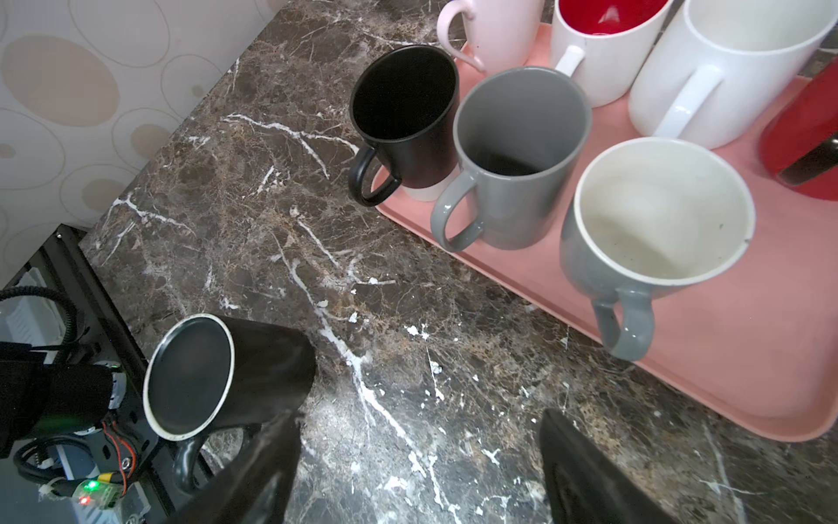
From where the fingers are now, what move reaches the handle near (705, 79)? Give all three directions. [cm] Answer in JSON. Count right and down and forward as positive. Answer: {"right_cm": 19.4, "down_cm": -10.0, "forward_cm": 16.2}
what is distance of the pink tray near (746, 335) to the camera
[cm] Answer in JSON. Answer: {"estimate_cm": 21.0}
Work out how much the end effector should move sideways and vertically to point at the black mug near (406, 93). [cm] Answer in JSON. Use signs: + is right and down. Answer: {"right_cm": -0.8, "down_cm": -9.3}
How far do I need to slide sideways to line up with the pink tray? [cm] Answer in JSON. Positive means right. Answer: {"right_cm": 23.7}
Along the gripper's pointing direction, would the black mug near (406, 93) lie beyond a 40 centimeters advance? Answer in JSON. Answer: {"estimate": false}
